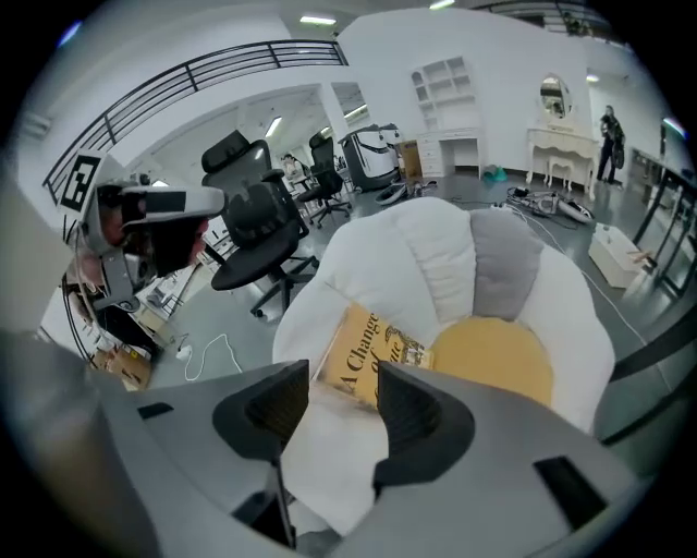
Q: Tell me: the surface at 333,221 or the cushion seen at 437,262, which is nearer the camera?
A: the cushion seen at 437,262
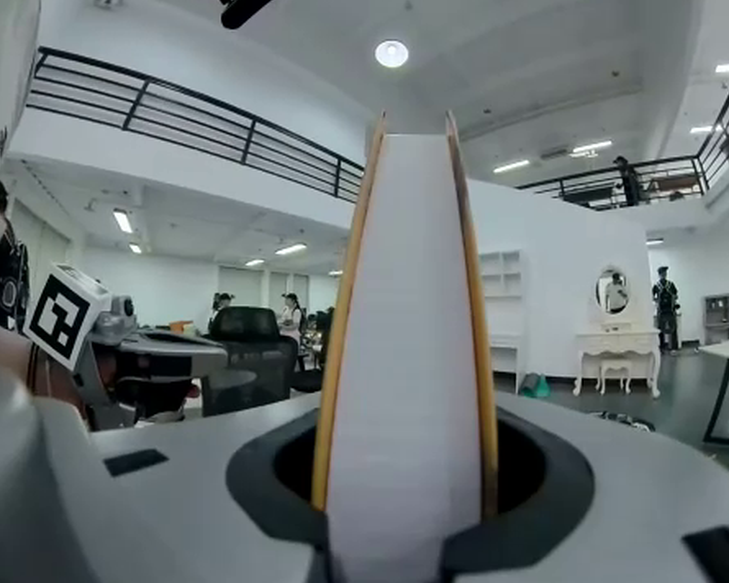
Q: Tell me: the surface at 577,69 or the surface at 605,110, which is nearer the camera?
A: the surface at 577,69
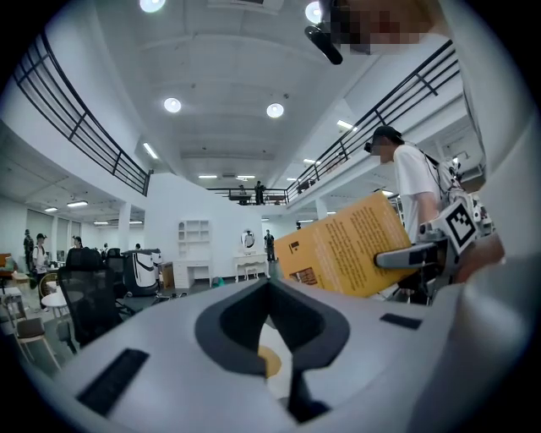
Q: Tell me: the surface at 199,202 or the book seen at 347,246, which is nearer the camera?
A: the book seen at 347,246
